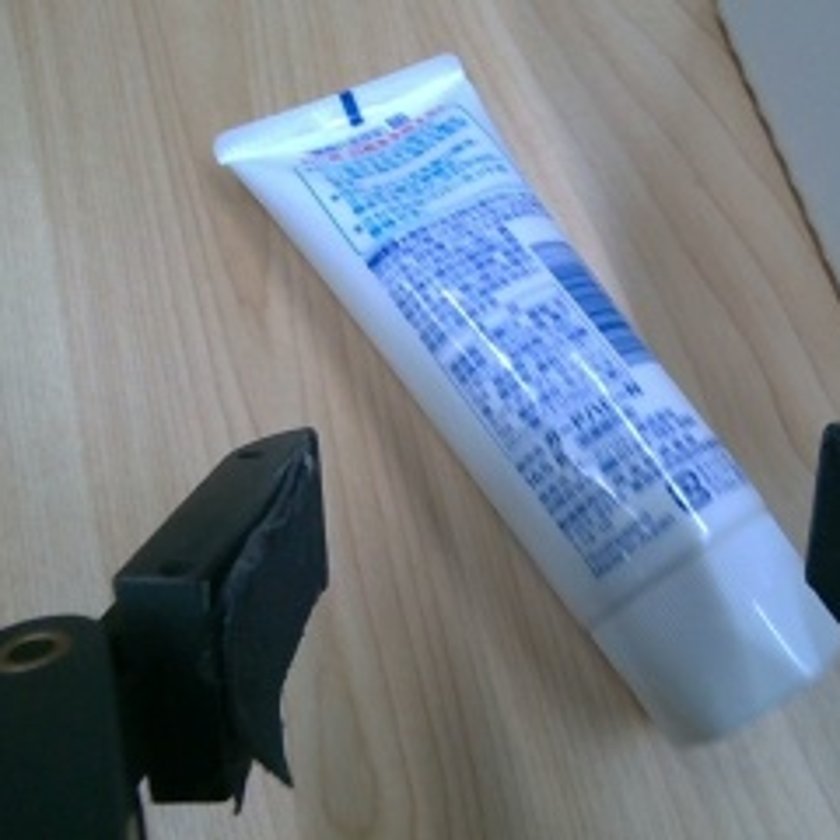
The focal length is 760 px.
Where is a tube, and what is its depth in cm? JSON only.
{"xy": [533, 397], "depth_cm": 13.5}
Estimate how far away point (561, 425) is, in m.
0.132
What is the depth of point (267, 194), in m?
0.163
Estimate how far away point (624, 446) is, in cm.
13.1
